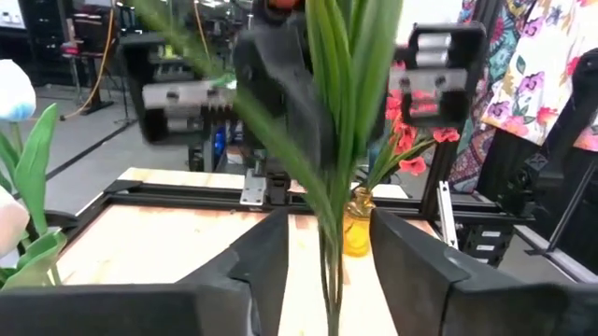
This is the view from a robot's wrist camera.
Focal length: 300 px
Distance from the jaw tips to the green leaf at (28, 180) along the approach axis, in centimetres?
Still 12.0 centimeters.

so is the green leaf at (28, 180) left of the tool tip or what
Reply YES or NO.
YES

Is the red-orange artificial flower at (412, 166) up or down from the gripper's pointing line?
Move the gripper down.

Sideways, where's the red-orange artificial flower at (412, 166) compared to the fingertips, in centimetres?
Estimate: 15.4 centimeters right.

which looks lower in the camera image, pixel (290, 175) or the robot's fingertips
In the camera image, the robot's fingertips appear lower than pixel (290, 175).

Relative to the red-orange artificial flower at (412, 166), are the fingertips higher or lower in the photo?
The fingertips are lower in the photo.

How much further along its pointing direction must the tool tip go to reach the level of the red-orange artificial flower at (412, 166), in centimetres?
33.2 centimeters more.

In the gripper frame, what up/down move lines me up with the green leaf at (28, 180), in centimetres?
Go 3.2 centimeters down.

